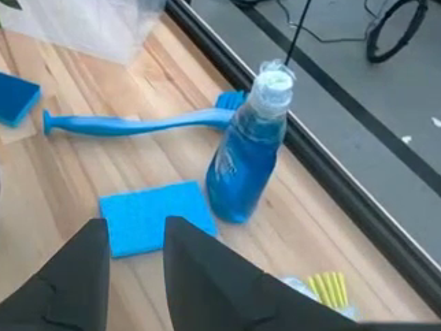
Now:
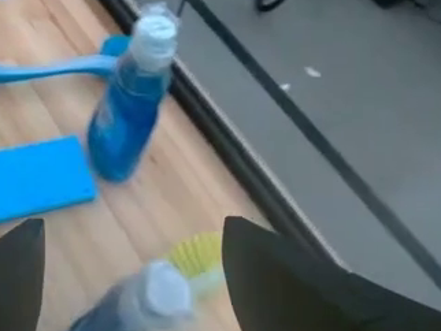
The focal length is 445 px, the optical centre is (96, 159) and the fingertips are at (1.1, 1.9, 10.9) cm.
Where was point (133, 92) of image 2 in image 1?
[254, 137]
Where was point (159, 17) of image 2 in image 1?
[276, 71]
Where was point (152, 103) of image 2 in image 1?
[272, 147]
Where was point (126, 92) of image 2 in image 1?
[247, 138]
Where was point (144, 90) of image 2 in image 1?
[264, 136]
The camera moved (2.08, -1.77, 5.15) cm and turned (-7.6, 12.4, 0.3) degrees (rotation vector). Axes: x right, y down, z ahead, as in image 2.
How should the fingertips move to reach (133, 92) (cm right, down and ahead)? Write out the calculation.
Same point in image 1: (254, 137)
Lens distortion: small
Without the rotation = (254, 137) rotated by (7.6, -12.4, -0.3) degrees = (153, 79)
Shift in x = 153 - 133 = 20 px
Pixels from centre = 153 - 96 = 57 px
Depth = (focal length · move right - pixels from centre · move ahead) / shift = (445 · 2.08 - 57 · 5.15) / 20 = (925.6 - 293.55) / 20 = 632.05 / 20 = 31.6 cm
Right of the camera = (x - centre x) · depth / focal length = (133 - 96) · 31.6 / 445 = 2.6 cm
Down from the camera = (y - centre y) · depth / focal length = (92 - 159) · 31.6 / 445 = -4.8 cm
Offset = (right, down, depth) - fingertips = (2.6, -4.8, 31.6) - (1.1, 1.9, 10.9) = (1.5, -6.7, 20.7) cm
Between the fingers? no
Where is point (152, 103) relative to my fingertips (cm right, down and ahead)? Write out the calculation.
Same point in image 1: (272, 147)
Lens distortion: small
Without the rotation = (272, 147) rotated by (7.6, -12.4, -0.3) degrees = (169, 89)
Shift in x = 169 - 152 = 17 px
Pixels from centre = 169 - 96 = 73 px
Depth = (focal length · move right - pixels from centre · move ahead) / shift = (445 · 2.08 - 73 · 5.15) / 17 = (925.6 - 375.95) / 17 = 549.65 / 17 = 32.3 cm
Right of the camera = (x - centre x) · depth / focal length = (152 - 96) · 32.3 / 445 = 4.1 cm
Down from the camera = (y - centre y) · depth / focal length = (103 - 159) · 32.3 / 445 = -4.1 cm
Offset = (right, down, depth) - fingertips = (4.1, -4.1, 32.3) - (1.1, 1.9, 10.9) = (3.0, -6.0, 21.4) cm
Between the fingers? no
